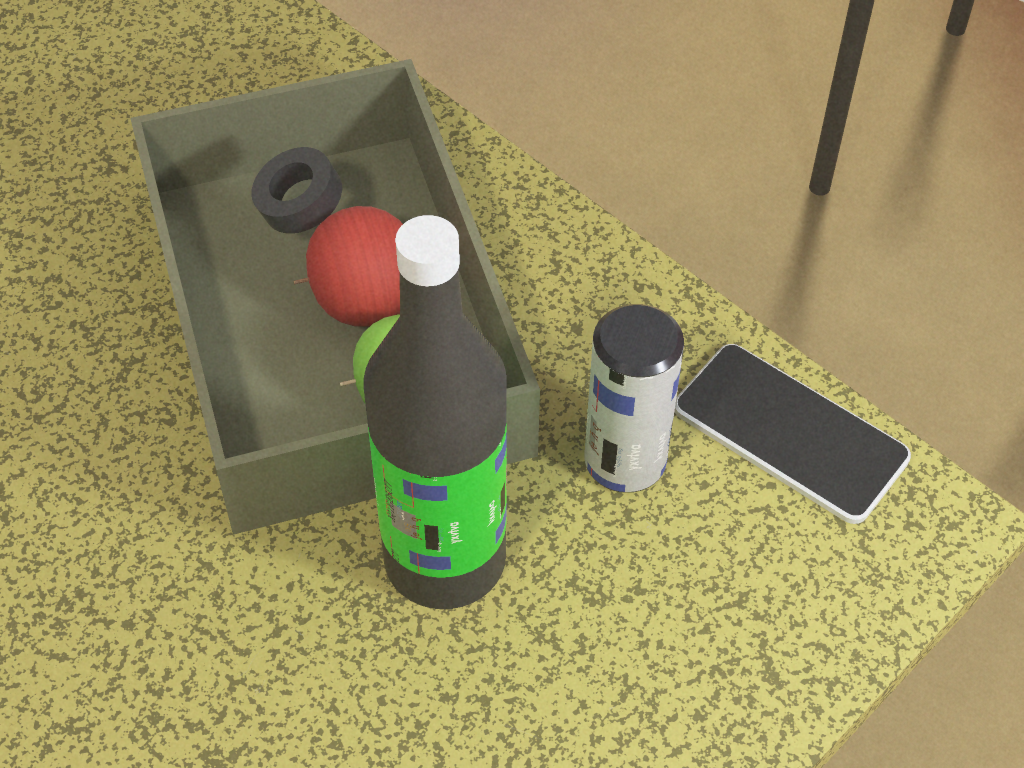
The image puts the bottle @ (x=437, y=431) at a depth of 867 mm.
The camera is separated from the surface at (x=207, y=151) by 1194 mm.
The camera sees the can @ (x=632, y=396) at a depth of 980 mm.
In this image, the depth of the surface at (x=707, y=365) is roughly 1119 mm.
